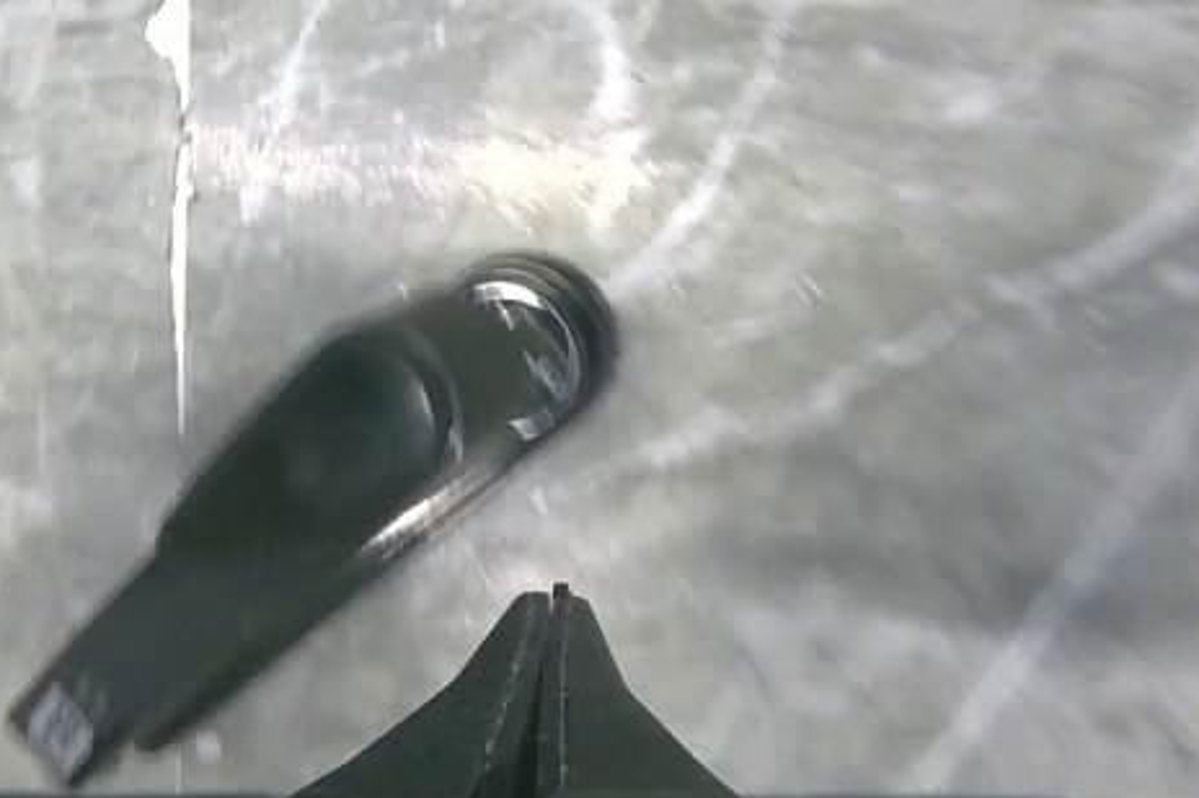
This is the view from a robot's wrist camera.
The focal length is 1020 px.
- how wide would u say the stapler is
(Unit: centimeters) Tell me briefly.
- Somewhere near 3.1 cm.
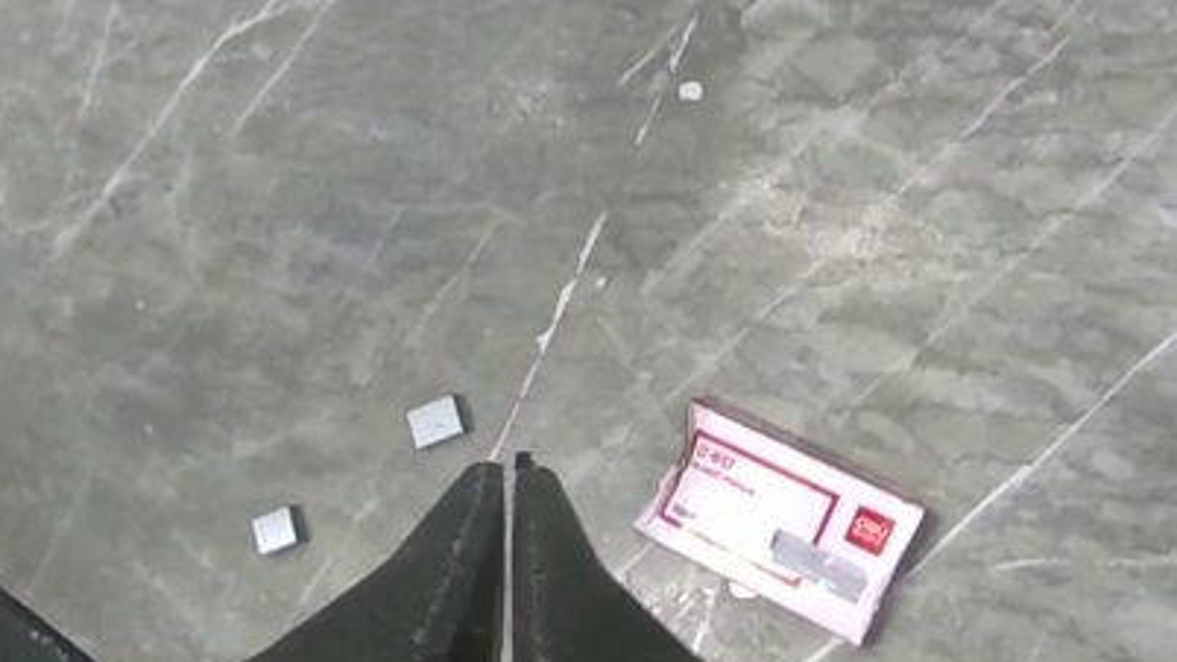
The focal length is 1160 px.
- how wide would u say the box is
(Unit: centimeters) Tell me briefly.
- Somewhere near 4.1 cm.
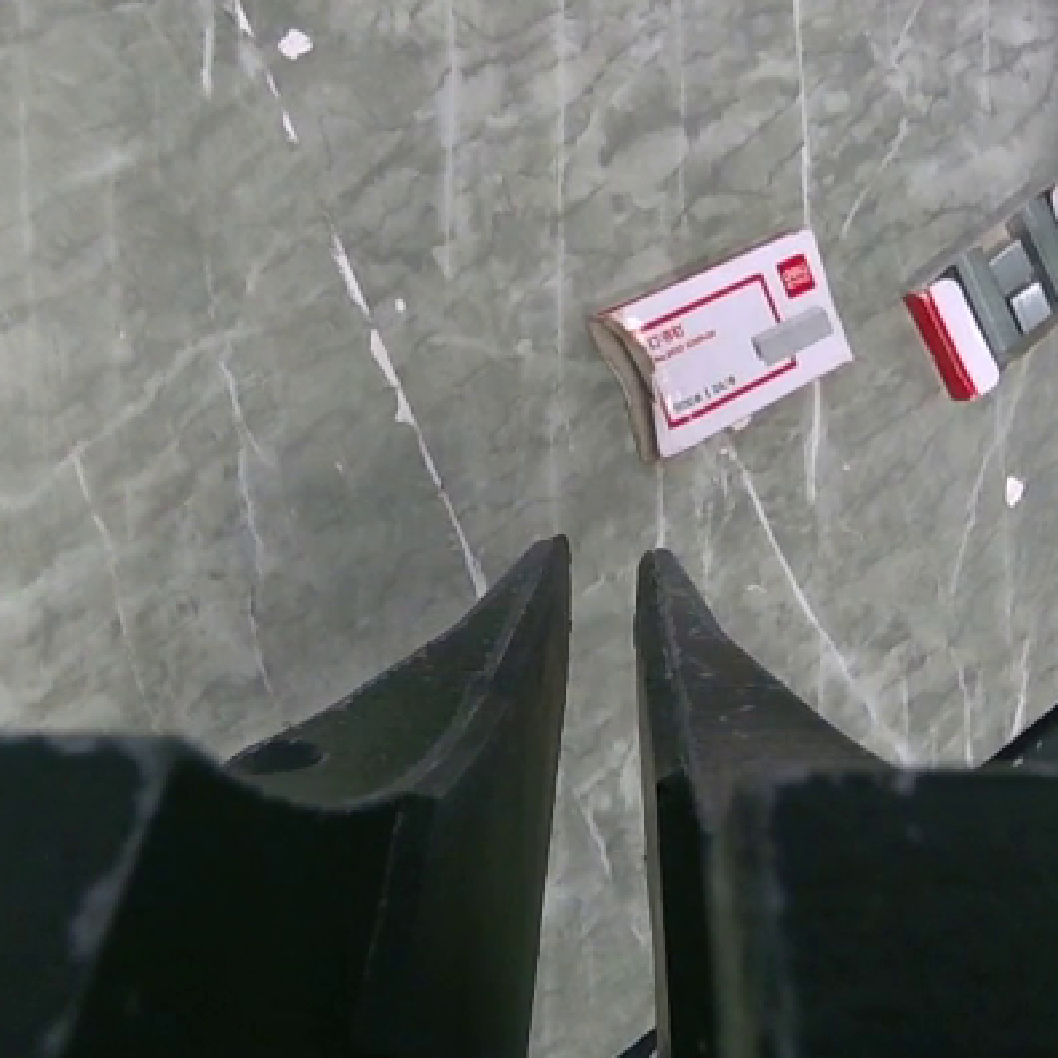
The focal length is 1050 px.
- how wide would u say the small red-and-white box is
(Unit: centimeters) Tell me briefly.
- Somewhere near 3.8 cm.
